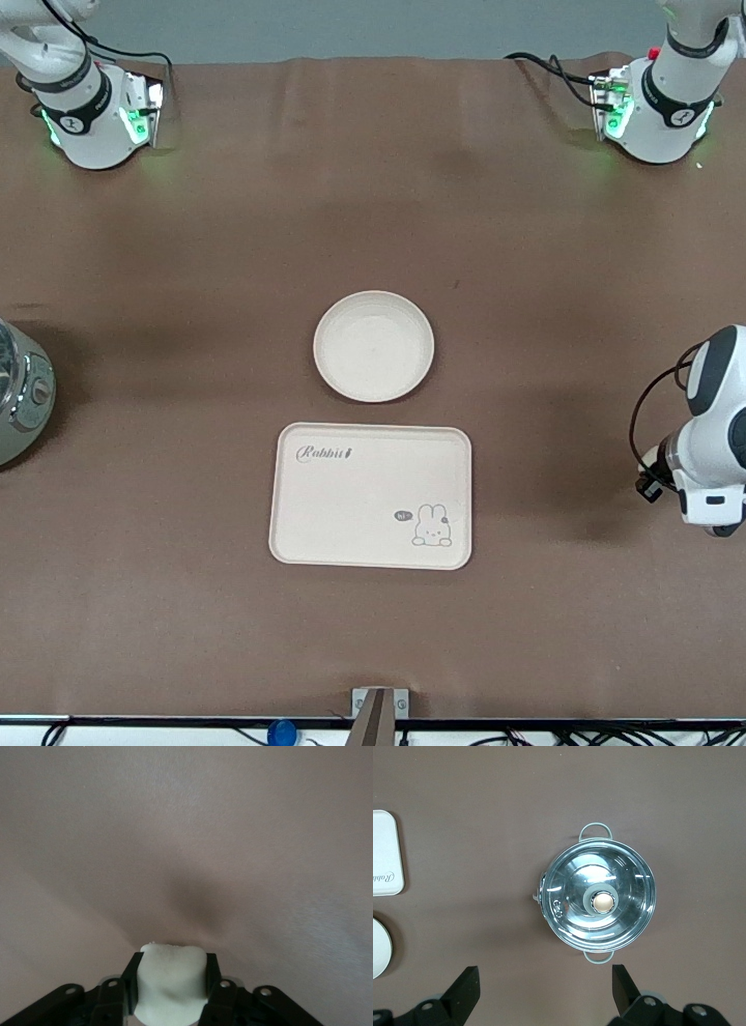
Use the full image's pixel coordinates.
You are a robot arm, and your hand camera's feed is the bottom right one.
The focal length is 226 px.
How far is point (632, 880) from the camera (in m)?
0.518
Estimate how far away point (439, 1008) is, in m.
0.102
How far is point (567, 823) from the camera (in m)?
0.583
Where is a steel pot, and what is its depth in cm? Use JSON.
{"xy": [600, 900], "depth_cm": 42.2}
